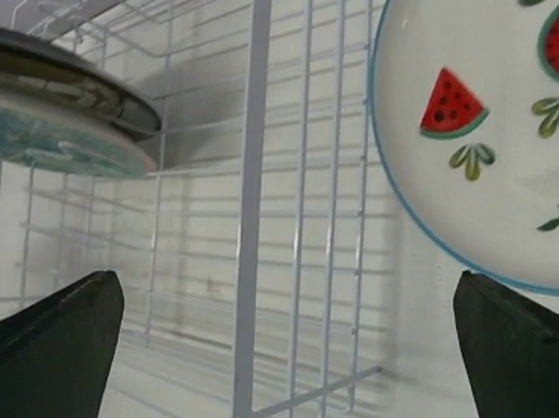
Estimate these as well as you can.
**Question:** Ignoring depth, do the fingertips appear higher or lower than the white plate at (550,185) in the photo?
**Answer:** lower

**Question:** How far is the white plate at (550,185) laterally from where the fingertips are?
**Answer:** right 11.4 centimeters

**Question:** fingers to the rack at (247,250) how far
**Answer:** approximately 8.8 centimeters

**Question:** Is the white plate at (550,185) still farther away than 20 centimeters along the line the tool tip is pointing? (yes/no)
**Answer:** no

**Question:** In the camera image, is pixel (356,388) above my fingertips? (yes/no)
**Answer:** no

